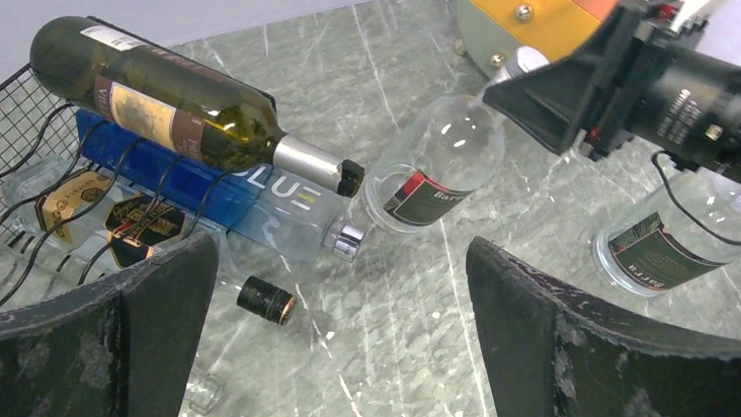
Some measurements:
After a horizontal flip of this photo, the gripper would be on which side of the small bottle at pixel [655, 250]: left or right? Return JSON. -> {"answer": "right"}
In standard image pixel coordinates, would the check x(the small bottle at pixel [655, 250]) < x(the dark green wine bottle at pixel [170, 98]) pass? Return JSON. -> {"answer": "no"}
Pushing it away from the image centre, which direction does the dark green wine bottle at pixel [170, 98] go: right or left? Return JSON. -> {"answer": "left"}
